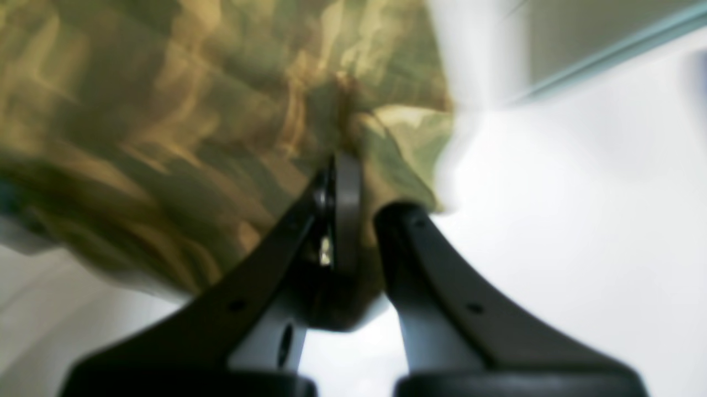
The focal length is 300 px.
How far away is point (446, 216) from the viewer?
32.3 centimetres

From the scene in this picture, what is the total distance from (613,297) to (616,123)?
0.228m

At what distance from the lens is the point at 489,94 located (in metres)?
0.355

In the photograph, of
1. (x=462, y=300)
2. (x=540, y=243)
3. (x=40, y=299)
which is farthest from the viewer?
(x=540, y=243)

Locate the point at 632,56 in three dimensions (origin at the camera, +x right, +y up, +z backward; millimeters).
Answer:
(226, 116, -242)

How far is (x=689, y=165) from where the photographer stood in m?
0.438

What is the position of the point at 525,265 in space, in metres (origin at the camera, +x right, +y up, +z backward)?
(0.193, -0.075, -0.341)

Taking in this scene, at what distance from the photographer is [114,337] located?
233 mm

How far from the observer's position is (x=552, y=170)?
37.1 cm

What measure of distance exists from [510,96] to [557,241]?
7.14 inches

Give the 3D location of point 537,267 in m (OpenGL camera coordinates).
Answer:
(0.209, -0.079, -0.344)

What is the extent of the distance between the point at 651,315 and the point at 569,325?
5.34 inches

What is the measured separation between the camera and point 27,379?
8.53 inches

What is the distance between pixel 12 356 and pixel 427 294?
1.053 feet

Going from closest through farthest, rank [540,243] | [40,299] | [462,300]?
[462,300] < [40,299] < [540,243]

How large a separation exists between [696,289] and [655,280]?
0.275ft

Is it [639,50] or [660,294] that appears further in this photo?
[660,294]

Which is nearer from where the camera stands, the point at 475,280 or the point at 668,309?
the point at 475,280

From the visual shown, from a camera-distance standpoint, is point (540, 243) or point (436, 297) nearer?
point (436, 297)

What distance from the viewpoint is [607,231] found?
1.256ft

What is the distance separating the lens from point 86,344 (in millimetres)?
228

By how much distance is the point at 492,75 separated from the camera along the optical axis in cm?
35.8

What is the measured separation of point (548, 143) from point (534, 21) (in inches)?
5.56
